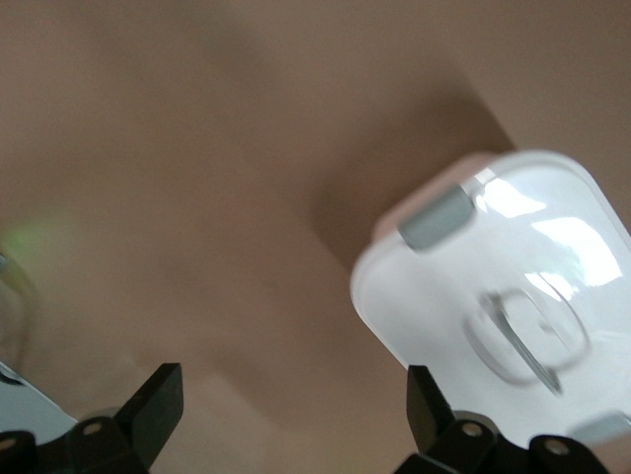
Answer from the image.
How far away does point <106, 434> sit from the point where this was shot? 101 mm.
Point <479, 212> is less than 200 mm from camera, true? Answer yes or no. No.
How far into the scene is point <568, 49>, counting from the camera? 402 mm.
